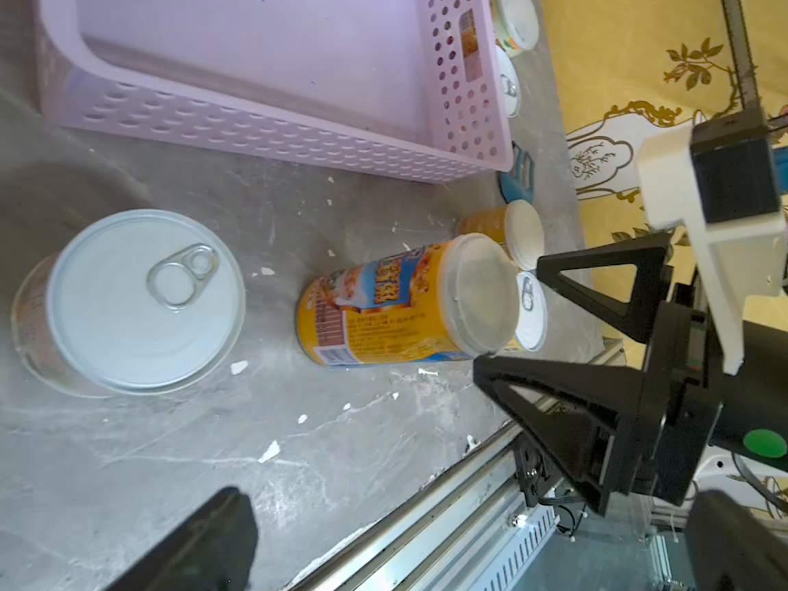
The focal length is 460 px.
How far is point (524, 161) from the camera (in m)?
0.632
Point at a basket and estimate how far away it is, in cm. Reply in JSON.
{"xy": [261, 0], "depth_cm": 33.8}
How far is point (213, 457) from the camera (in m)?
0.262
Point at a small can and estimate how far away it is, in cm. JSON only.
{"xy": [421, 305], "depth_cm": 25.2}
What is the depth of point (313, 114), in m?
0.359
